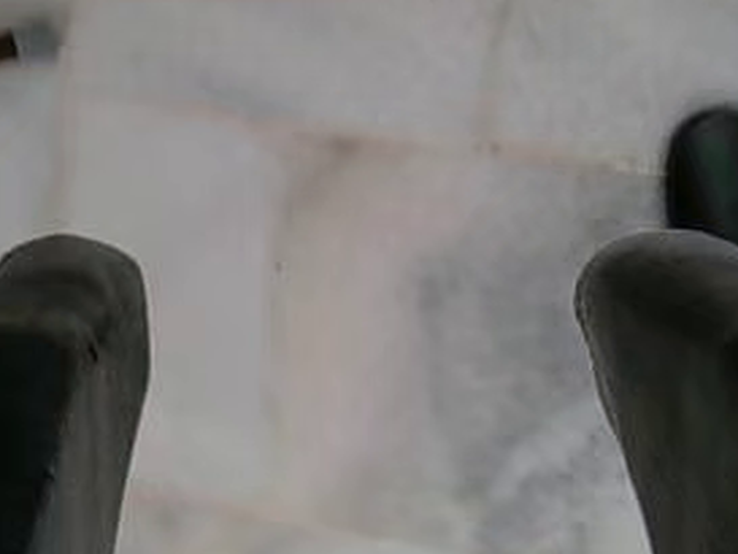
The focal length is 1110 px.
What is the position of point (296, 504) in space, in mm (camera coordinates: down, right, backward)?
(143, -46, -698)

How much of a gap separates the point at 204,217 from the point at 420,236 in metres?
0.135

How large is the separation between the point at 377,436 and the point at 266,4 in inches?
10.71

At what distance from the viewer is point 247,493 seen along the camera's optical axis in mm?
703

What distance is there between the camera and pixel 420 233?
0.660 m

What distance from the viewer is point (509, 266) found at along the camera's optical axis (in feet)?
2.149

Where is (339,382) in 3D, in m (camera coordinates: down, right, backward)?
(0.065, -0.019, -0.681)

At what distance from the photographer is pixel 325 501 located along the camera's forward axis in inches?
27.36

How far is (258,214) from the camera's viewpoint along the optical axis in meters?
0.674

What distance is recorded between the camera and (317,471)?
69.2 centimetres

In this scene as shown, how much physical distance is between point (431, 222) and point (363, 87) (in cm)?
9.0

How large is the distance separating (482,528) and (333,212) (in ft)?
0.696

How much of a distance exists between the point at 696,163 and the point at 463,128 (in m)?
0.132

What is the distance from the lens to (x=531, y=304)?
65.6 cm

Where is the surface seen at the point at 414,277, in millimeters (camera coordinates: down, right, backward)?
(0, 27, -664)

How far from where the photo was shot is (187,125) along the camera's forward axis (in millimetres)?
673

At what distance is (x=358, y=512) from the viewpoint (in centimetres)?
69.2
